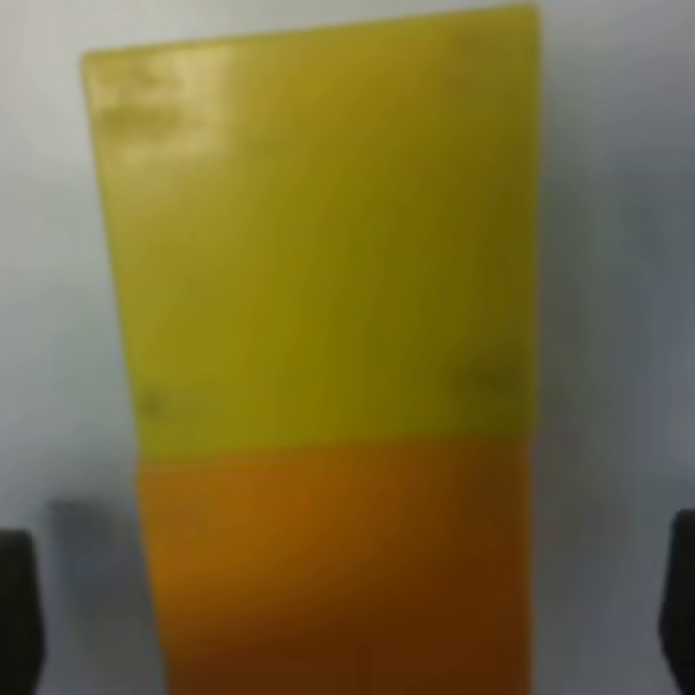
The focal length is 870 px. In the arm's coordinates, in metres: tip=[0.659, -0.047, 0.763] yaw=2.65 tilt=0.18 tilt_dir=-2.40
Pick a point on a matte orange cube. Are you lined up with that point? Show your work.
Matte orange cube: pixel (333, 566)
Going straight down, the gripper lands at: (340, 576)
Offset right in the image ≈ -0.002 m
Offset up in the image ≈ 0.009 m
Image right, in the arm's axes = (cos(yaw), sin(yaw)) = (cos(2.65), sin(2.65)) = (-0.882, 0.472)
Image up, in the arm's axes = (-sin(yaw), cos(yaw)) = (-0.472, -0.882)
Move = offset right · image right + offset up · image up = -0.002 · (-0.882, 0.472) + 0.009 · (-0.472, -0.882) = (-0.002, -0.009) m
New position = tip + move = (0.659, -0.047) + (-0.002, -0.009) = (0.657, -0.056) m
Length of the move = √((-0.002)² + (-0.009)²) = 0.009 m
Lined up (within 0.02 m)? 0.009 < 0.02, so yes
